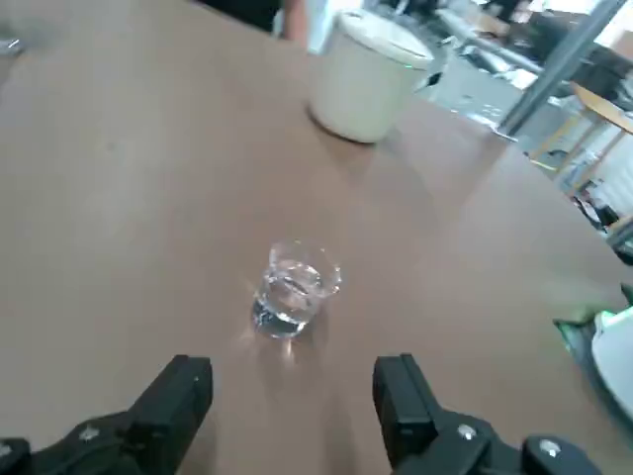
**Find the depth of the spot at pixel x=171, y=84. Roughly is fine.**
around 46 cm

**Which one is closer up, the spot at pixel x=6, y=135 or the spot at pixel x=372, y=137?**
the spot at pixel x=6, y=135

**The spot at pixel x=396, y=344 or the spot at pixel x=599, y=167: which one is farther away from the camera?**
the spot at pixel x=599, y=167

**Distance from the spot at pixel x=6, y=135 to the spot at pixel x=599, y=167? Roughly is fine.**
around 425 cm

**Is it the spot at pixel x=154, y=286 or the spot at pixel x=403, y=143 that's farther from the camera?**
the spot at pixel x=403, y=143

